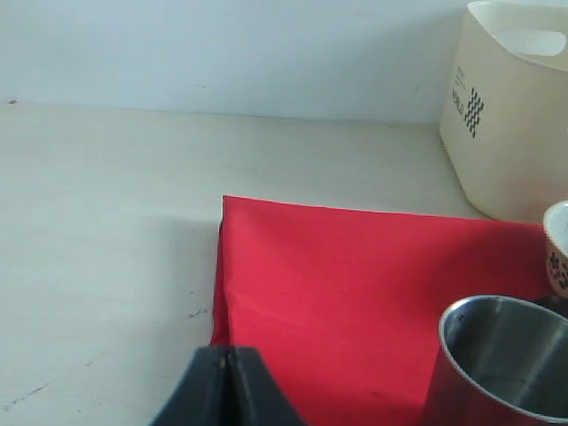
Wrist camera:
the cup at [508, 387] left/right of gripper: Right.
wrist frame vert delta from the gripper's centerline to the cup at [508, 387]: Down 4.2 inches.
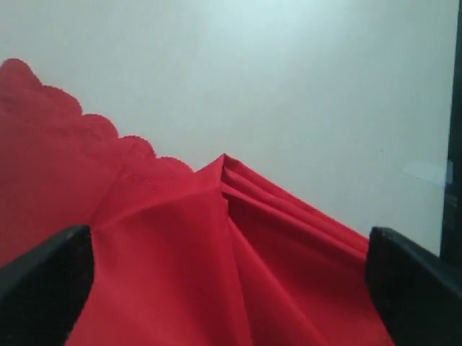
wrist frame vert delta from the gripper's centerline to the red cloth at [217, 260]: Down 2.7 inches.
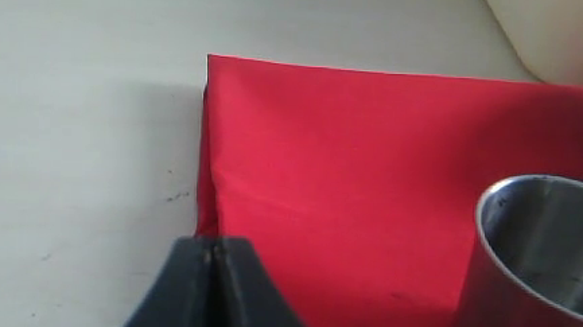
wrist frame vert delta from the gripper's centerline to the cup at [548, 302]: Down 2.8 inches.
